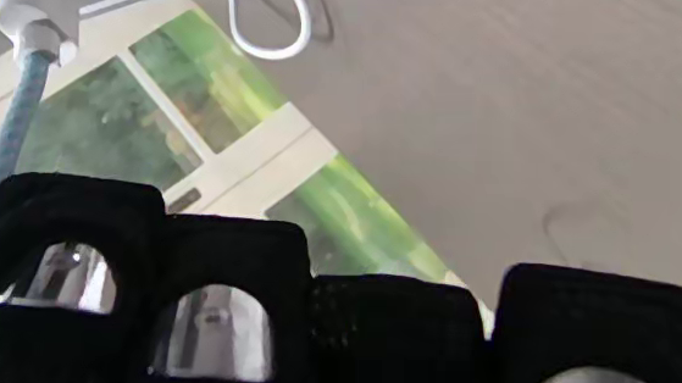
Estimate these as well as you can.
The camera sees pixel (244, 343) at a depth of 69 millimeters.
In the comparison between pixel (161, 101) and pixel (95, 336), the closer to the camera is pixel (95, 336).
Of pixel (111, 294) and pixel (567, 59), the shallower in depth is pixel (111, 294).
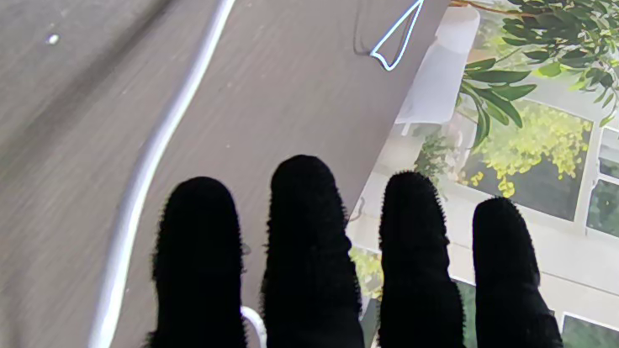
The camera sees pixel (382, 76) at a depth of 567 millimeters.
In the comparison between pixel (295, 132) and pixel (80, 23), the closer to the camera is pixel (80, 23).
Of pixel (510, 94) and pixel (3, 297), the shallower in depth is pixel (3, 297).
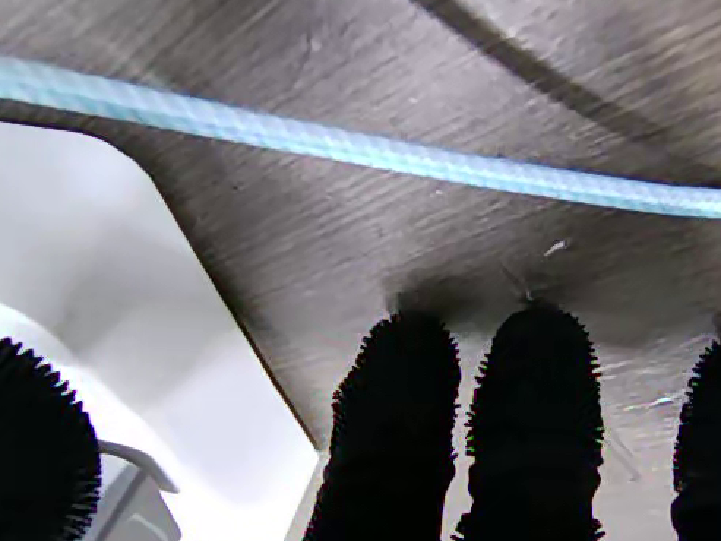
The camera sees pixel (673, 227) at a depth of 104 millimeters.
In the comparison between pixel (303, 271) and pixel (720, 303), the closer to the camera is pixel (720, 303).
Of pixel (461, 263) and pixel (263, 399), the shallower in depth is pixel (461, 263).
